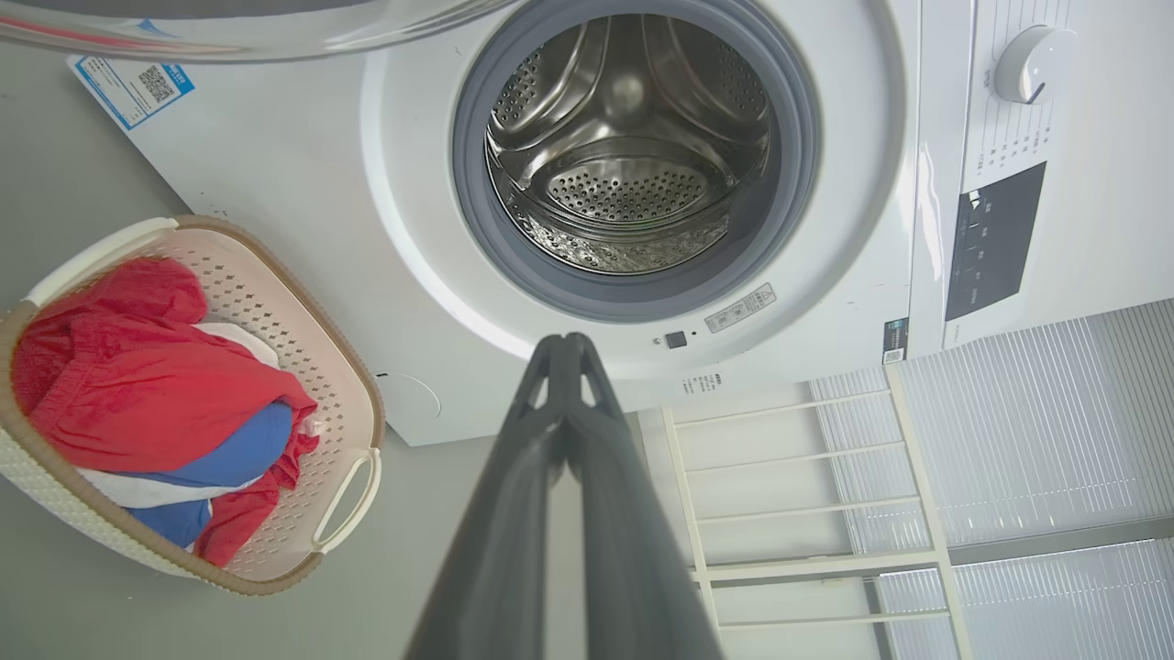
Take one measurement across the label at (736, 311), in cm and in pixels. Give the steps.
Real span ~ 8.1 cm
Edges: (709, 327), (772, 291)
Apparent span = sqrt((772 - 709)**2 + (327 - 291)**2) = 73 px
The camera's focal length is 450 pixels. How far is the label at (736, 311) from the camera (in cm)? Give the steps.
Distance = focal length * real span / apparent span = 450 * 8.1 / 73 = 49.9 cm
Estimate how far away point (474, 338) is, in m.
0.556
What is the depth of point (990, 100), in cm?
35.4
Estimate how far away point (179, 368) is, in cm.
35.9
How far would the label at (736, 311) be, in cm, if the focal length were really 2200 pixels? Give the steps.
Distance = focal length * real span / apparent span = 2200 * 8.1 / 73 = 244.1 cm
